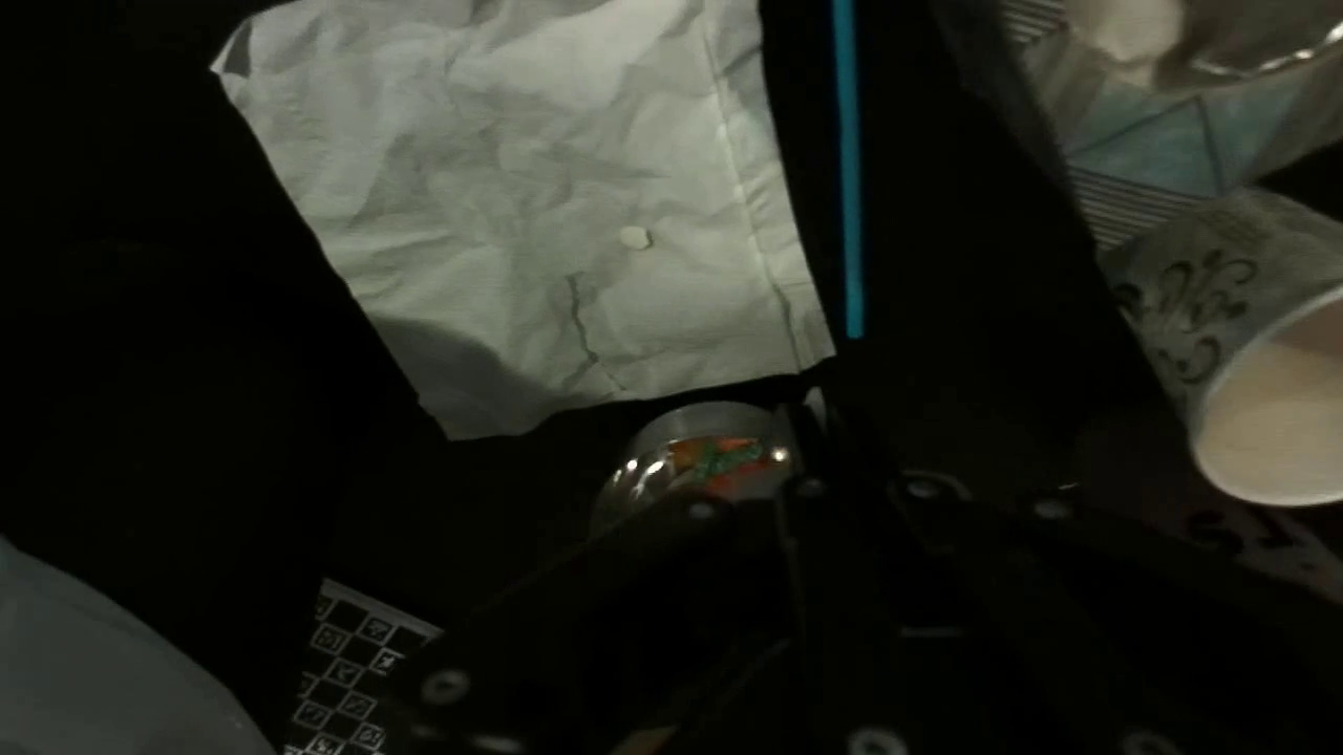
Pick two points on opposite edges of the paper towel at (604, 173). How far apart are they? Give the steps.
True span ≈ 19.8 cm
Edges: (317, 236), (775, 136)
Span in the image = √((775 − 317)² + (236 − 136)²) = 469 px
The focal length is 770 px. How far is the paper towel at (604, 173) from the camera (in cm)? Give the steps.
Distance from the camera = focal length × true span / span in the image = 770 × 19.8 / 469 = 32.5 cm
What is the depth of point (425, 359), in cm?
36.8
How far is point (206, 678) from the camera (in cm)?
21.2
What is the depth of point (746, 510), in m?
0.13
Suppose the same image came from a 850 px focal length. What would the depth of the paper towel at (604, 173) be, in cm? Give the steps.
Distance from the camera = focal length × true span / span in the image = 850 × 19.8 / 469 = 35.9 cm
